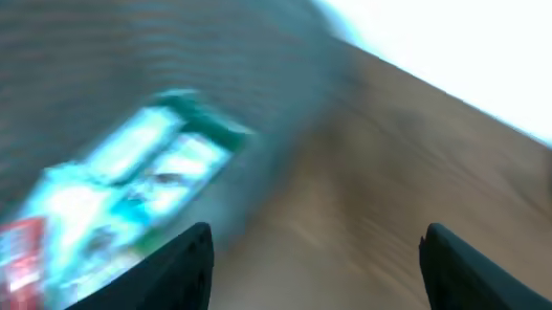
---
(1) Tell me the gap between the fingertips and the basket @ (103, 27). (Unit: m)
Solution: Roughly 0.382 m
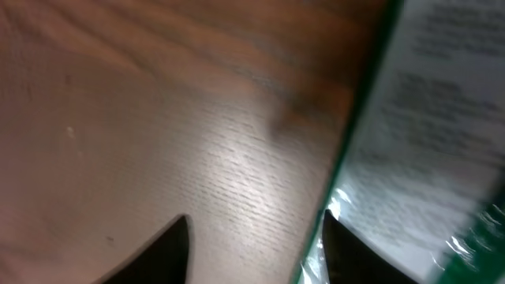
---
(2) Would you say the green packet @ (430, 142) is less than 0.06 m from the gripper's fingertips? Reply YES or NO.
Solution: NO
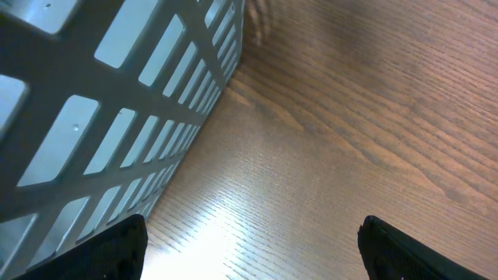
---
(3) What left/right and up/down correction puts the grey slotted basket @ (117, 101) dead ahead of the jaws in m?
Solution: 0.047 m left; 0.045 m up
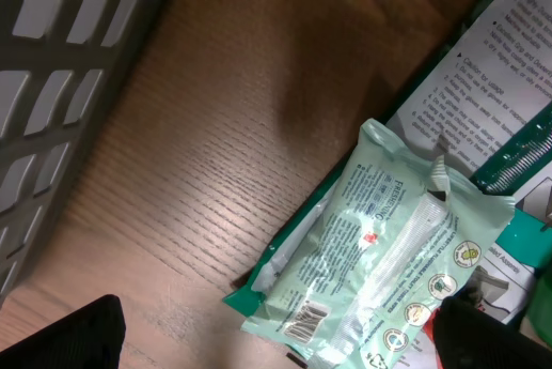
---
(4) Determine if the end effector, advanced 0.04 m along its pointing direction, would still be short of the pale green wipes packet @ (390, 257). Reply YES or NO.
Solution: YES
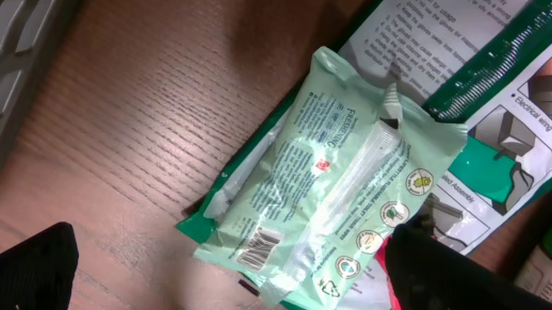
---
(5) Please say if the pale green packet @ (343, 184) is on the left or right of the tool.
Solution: Right
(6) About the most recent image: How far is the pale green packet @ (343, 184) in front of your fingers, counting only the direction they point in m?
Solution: Roughly 0.064 m
